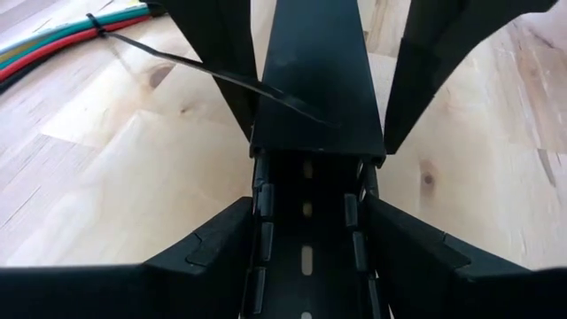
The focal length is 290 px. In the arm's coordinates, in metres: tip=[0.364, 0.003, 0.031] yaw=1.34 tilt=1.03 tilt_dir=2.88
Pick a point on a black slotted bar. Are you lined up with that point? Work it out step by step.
Black slotted bar: at (306, 257)
Spot straight below the gripper: (312, 212)
Gap right in the image ≈ -0.004 m
Gap up in the image ≈ -0.021 m
Image right, in the arm's axes = (cos(yaw), sin(yaw)) = (cos(1.34), sin(1.34)) = (0.229, 0.973)
Image up, in the arm's axes = (-sin(yaw), cos(yaw)) = (-0.973, 0.229)
Move = gap right × image right + gap up × image up = -0.004 × (0.229, 0.973) + (-0.021) × (-0.973, 0.229) = (0.020, -0.009) m
Goal = tip + move = (0.364, 0.003) + (0.020, -0.009) = (0.384, -0.006) m
Distance to move = √(0.020² + (-0.009)²) = 0.022 m
Lined up (within 0.02 m)? 0.022 ≥ 0.02, so no
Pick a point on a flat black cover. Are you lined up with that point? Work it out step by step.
Flat black cover: at (314, 80)
Spot straight below the gripper: (312, 212)
Gap right in the image ≈ 0.001 m
Gap up in the image ≈ 0.051 m
Image right, in the arm's axes = (cos(yaw), sin(yaw)) = (cos(1.34), sin(1.34)) = (0.229, 0.973)
Image up, in the arm's axes = (-sin(yaw), cos(yaw)) = (-0.973, 0.229)
Move = gap right × image right + gap up × image up = 0.001 × (0.229, 0.973) + 0.051 × (-0.973, 0.229) = (-0.049, 0.013) m
Goal = tip + move = (0.364, 0.003) + (-0.049, 0.013) = (0.315, 0.016) m
Distance to move = √((-0.049)² + 0.013²) = 0.051 m
Lined up (within 0.02 m)? 0.051 ≥ 0.02, so no
